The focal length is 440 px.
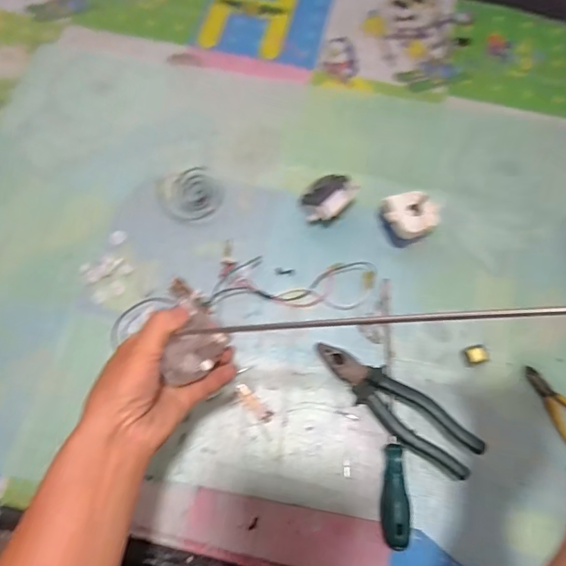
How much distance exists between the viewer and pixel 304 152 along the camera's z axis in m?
0.618

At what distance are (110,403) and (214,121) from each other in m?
0.460

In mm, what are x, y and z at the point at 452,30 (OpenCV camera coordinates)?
(270, -401, 698)

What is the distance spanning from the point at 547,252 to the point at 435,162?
0.187 m

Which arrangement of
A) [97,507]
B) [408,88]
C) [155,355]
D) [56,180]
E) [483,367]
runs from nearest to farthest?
1. [97,507]
2. [155,355]
3. [483,367]
4. [56,180]
5. [408,88]

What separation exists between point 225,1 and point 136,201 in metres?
0.395

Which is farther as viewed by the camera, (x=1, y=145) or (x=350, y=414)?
(x=1, y=145)

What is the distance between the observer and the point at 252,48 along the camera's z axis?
698 mm

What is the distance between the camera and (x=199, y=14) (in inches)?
28.19

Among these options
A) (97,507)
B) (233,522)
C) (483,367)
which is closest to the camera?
(97,507)

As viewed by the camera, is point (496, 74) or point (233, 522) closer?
point (233, 522)

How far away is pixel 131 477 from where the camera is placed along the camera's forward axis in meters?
0.303

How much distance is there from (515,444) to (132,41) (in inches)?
30.22

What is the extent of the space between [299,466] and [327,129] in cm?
45.2

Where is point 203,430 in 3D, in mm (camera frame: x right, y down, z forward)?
(-87, 162, 480)

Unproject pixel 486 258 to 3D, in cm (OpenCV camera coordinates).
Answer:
(25.8, -3.1, 55.6)

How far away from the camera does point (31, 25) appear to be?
0.692 metres

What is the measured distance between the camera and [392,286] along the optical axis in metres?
0.542

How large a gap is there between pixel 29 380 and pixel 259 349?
0.262 meters

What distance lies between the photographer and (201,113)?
638mm

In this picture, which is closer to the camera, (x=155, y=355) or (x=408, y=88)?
(x=155, y=355)

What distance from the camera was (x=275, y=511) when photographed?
1.484 feet

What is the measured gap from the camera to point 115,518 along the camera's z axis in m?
0.290
